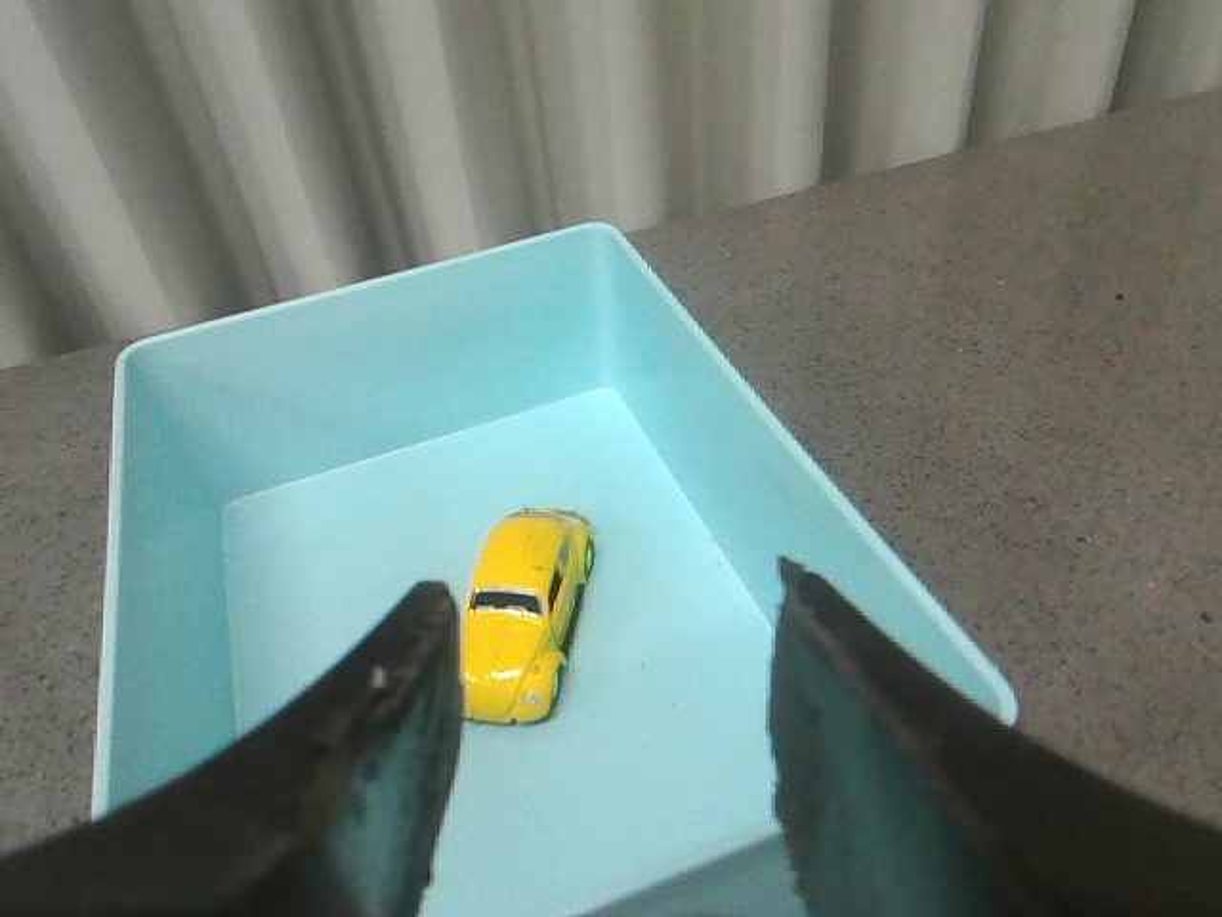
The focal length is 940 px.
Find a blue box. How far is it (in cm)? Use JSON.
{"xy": [745, 409], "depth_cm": 35.7}
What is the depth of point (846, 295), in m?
0.589
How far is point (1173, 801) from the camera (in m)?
0.332
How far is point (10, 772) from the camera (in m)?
0.372
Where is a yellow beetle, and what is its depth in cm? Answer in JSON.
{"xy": [520, 616], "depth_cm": 36.4}
